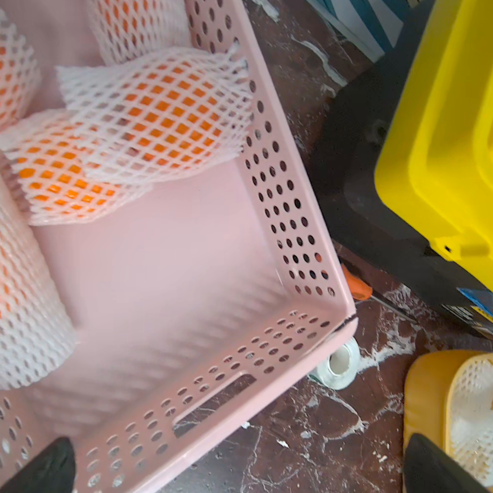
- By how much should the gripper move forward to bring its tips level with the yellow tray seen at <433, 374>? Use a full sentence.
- Counting only the direction the gripper points, the yellow tray seen at <433, 374> is ahead of the jaw tips by 21.3 cm.
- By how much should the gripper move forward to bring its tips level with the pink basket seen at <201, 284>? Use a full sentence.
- Counting only the direction the gripper points, the pink basket seen at <201, 284> is ahead of the jaw tips by 19.5 cm.
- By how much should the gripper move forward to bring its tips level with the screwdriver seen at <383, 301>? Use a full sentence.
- Counting only the direction the gripper points, the screwdriver seen at <383, 301> is ahead of the jaw tips by 26.4 cm.
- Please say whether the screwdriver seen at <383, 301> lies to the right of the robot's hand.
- Yes
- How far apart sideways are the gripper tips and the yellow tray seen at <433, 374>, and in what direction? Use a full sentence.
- To line the gripper up with the yellow tray seen at <433, 374>, it needs to move 21.5 cm to the right.
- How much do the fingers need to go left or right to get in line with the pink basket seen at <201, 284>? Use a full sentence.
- For the fingers to line up with the pink basket seen at <201, 284>, the hand should shift 3.3 cm to the left.
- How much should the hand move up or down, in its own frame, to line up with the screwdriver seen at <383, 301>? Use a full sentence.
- The up/down move of the end effector in its own frame that lines it up with the screwdriver seen at <383, 301> is 12.7 cm down.
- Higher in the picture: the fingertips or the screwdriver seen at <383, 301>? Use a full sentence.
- The screwdriver seen at <383, 301> is higher in the picture.
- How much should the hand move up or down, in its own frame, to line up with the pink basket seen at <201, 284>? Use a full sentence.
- For the arm to point straight at the pink basket seen at <201, 284>, its up/down shift in the gripper's frame is 6.5 cm down.
